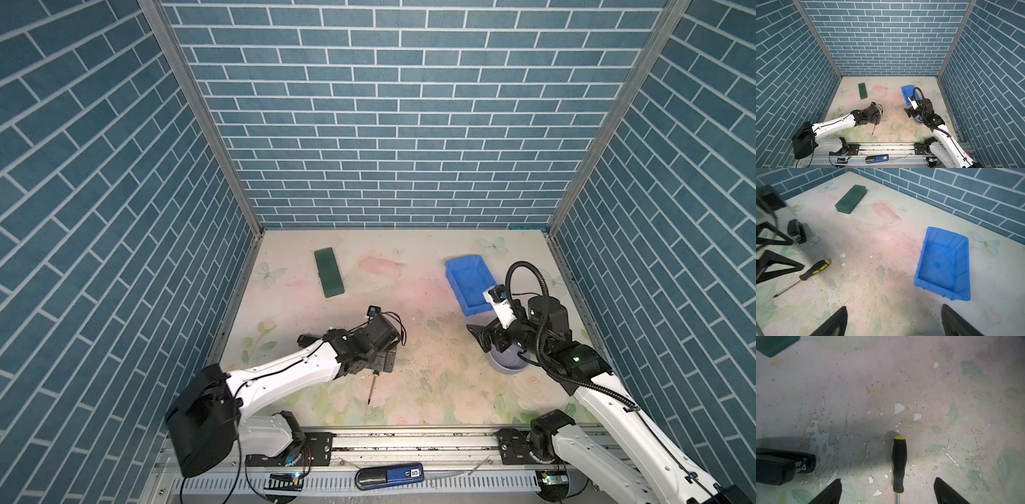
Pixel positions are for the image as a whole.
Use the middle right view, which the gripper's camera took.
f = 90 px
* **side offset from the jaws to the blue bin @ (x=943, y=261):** Right 7.2 in.
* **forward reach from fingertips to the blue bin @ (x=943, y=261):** 8.8 in.
